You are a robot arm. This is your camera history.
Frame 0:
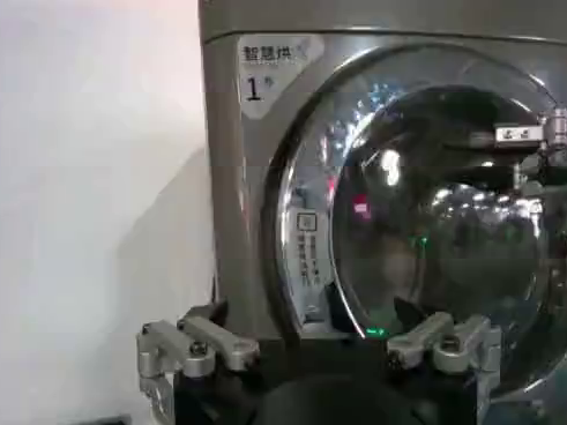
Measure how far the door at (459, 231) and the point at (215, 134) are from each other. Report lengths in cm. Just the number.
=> 38.8
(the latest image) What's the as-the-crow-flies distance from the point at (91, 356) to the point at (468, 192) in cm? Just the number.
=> 103.8
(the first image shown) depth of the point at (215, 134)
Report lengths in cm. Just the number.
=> 51.9
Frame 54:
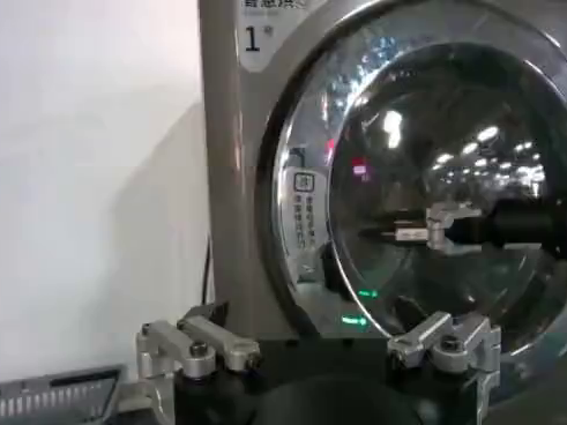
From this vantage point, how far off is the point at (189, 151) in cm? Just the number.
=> 115.9
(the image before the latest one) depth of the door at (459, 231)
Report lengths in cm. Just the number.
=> 57.2
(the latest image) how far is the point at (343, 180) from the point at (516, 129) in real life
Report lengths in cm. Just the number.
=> 29.0
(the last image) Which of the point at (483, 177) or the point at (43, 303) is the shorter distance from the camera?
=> point at (483, 177)
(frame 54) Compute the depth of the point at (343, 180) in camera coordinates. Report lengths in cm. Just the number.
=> 50.6
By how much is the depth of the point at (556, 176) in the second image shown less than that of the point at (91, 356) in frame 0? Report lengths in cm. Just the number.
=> 50.2
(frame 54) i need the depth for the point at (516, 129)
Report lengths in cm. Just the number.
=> 56.1
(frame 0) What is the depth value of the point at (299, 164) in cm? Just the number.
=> 52.2
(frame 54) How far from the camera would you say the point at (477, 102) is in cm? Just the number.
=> 55.5
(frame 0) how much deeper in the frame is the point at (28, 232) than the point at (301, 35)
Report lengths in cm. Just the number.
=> 54.6
